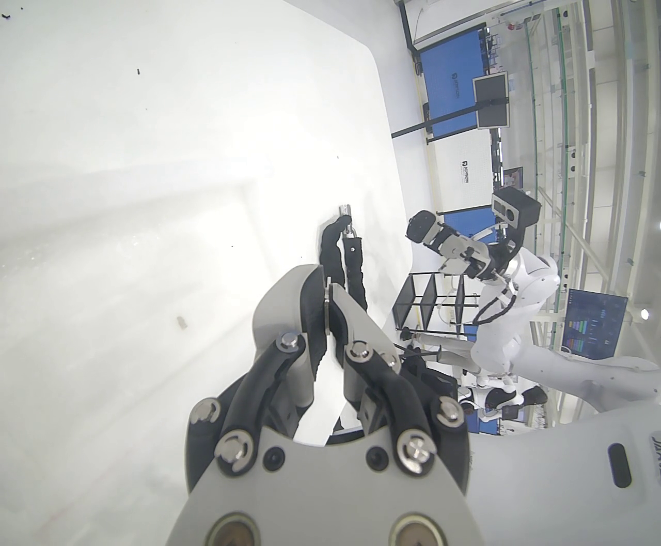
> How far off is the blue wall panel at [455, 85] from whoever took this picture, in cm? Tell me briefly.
Estimated at 326 centimetres.
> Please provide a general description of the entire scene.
A grey and black two-fingered gripper extends over a white surface, near a slender black object with a silver metallic part. To the right, a white robotic arm stands in a bright indoor space. Blue panels, shelving and a screen are visible in the background, which appears rotated sideways.
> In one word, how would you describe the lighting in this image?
Bright
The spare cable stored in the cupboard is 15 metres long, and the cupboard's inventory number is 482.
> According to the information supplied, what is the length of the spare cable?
15 metres
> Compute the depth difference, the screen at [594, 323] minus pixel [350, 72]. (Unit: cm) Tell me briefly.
Around 324 centimetres deeper.
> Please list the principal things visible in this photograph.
Gripper, white table, black item, robot arm, screen, shelving
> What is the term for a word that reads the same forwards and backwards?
A palindrome
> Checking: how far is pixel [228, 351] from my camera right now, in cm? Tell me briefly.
Looks like 24 centimetres.
